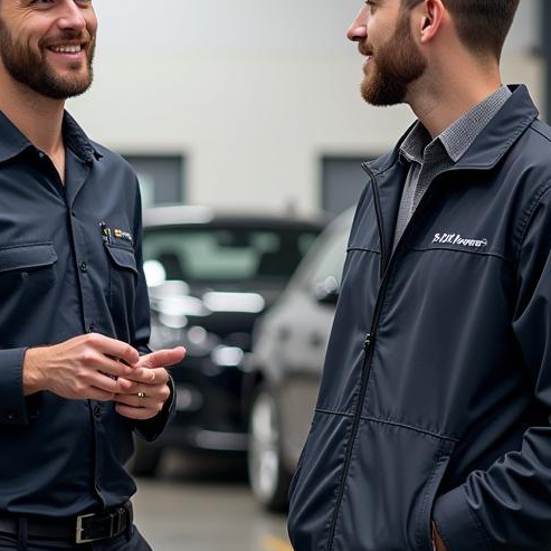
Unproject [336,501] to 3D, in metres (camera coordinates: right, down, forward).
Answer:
(0.09, 0.32, 2.42)

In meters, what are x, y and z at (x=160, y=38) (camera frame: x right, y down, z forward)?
(-1.17, -2.41, 17.21)

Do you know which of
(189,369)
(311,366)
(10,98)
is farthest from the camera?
(189,369)

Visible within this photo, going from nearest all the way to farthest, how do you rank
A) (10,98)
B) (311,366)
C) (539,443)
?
(539,443) → (10,98) → (311,366)

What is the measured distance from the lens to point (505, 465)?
228 cm

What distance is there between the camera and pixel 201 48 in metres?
17.3

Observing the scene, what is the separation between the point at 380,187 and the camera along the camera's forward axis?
8.48ft

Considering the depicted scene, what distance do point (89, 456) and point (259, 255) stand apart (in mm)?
7514

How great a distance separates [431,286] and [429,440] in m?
0.22

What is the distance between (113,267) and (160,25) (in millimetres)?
14685

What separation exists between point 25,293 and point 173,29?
1483 centimetres

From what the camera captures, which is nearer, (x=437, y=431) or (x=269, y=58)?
(x=437, y=431)

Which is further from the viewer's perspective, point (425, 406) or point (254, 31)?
point (254, 31)

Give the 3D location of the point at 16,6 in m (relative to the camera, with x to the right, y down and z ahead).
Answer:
(-0.41, -0.43, 2.69)

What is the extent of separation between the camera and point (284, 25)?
17.4 meters

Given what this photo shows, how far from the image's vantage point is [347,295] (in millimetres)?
2565

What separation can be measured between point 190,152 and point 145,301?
14.6m

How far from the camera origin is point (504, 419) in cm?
235

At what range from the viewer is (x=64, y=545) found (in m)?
2.59

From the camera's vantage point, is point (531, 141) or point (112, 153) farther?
point (112, 153)

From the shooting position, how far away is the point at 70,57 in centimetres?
270

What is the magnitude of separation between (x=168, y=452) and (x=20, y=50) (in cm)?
904

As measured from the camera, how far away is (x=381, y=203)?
2561mm
